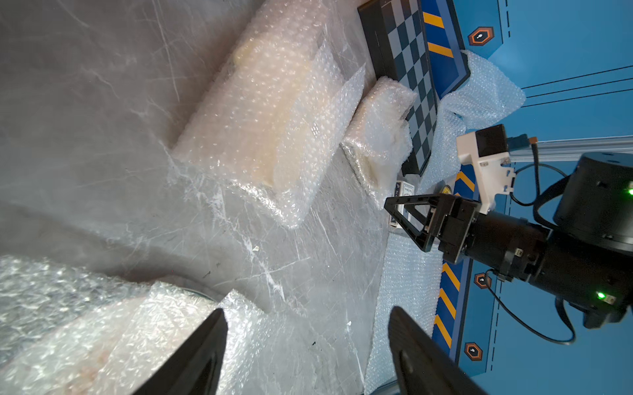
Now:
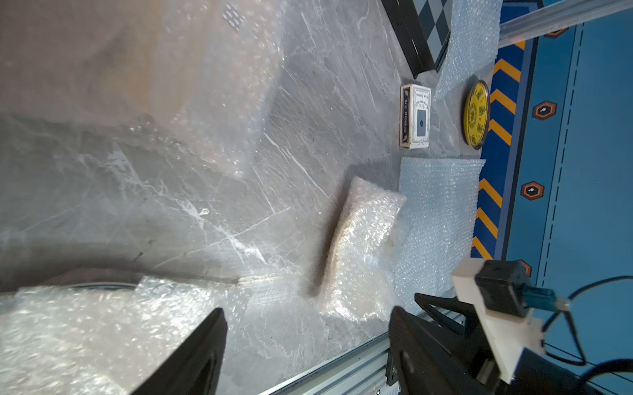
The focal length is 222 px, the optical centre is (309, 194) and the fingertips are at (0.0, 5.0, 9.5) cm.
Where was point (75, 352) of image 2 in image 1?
[161, 343]
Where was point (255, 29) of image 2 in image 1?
[323, 137]
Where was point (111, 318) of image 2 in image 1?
[193, 319]
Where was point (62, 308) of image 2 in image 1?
[171, 303]
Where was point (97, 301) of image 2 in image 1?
[191, 303]
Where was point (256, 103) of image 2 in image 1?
[314, 181]
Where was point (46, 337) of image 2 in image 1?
[153, 325]
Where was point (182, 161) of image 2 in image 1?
[253, 208]
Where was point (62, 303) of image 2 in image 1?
[172, 299]
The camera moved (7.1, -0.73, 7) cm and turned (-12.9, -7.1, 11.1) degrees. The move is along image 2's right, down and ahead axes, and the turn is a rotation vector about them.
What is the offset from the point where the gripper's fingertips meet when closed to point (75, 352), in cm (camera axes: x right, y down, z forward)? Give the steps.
Match in image 1: (161, 343)
Lens distortion: small
Without the rotation = (161, 343) rotated by (12.9, 7.1, -11.1) degrees = (233, 291)
Parallax in x = 233 - 75 = 158 px
Pixels from centre = 233 - 309 = -76 px
Depth = (focal length × move right - pixels from centre × move ahead) / parallax = (222 × 7.1 - (-76) × 7) / 158 = (1576.2 - (-532)) / 158 = 2108.2 / 158 = 13.3 cm
Right of the camera ≈ -14.1 cm
Down from the camera ≈ 8.9 cm
From the fingertips = (right, down, depth) - fingertips = (-14.1, 8.9, 13.3) - (0.0, 5.0, 9.5) = (-14.1, 3.9, 3.8) cm
Between the fingers? no
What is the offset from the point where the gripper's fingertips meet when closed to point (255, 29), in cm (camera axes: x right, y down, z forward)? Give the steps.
Match in image 1: (323, 137)
Lens distortion: small
Without the rotation = (323, 137) rotated by (12.9, 7.1, -11.1) degrees = (336, 74)
Parallax in x = 336 - 255 = 81 px
Pixels from centre = 336 - 309 = 27 px
Depth = (focal length × move right - pixels from centre × move ahead) / parallax = (222 × 7.1 - 27 × 7) / 81 = (1576.2 - 189) / 81 = 1387.2 / 81 = 17.1 cm
Right of the camera ≈ -4.2 cm
Down from the camera ≈ -11.9 cm
From the fingertips = (right, down, depth) - fingertips = (-4.2, -11.9, 17.1) - (0.0, 5.0, 9.5) = (-4.2, -16.9, 7.6) cm
Between the fingers? no
